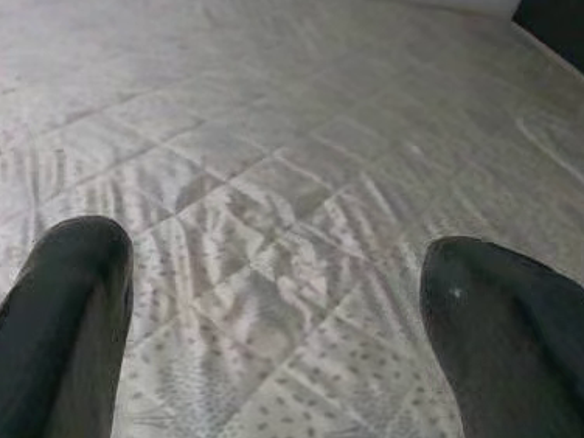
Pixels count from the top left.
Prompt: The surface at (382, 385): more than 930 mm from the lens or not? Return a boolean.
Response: false

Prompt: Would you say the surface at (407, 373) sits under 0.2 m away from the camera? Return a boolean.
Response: false

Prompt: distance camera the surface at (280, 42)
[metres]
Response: 1.100

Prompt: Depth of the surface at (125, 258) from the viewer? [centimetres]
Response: 9.6

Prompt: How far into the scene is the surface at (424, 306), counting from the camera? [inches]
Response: 4.3

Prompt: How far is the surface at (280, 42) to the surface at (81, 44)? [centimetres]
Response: 36.1

